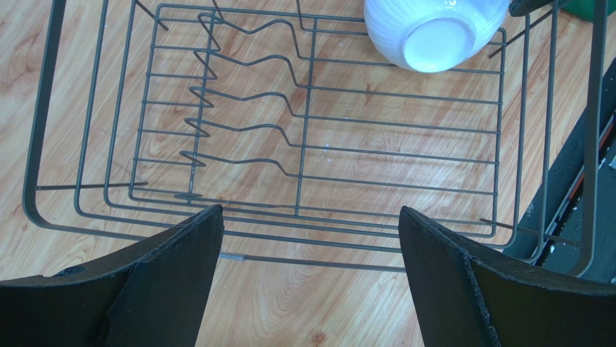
### Give me the fingertip distance to the bowl @ [429, 34]. (Unit: m)
about 0.177 m

